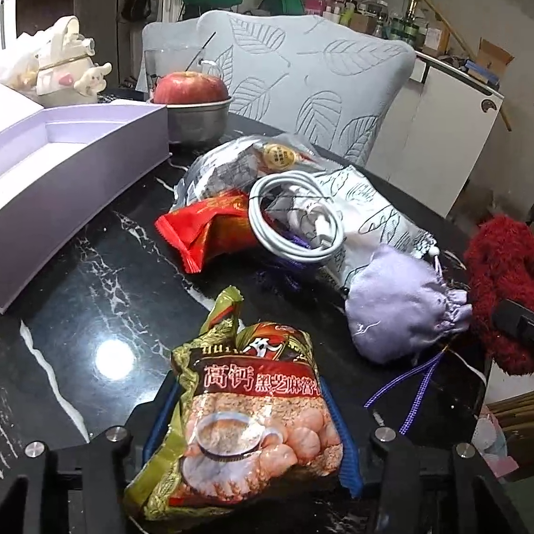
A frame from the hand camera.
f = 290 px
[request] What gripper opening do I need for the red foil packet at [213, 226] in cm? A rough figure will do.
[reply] Roughly 5 centimeters.
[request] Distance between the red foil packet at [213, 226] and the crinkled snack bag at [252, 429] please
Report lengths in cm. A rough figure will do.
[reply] Estimated: 11 centimeters.
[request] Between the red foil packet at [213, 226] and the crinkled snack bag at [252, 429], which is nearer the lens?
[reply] The crinkled snack bag, by the look of it.
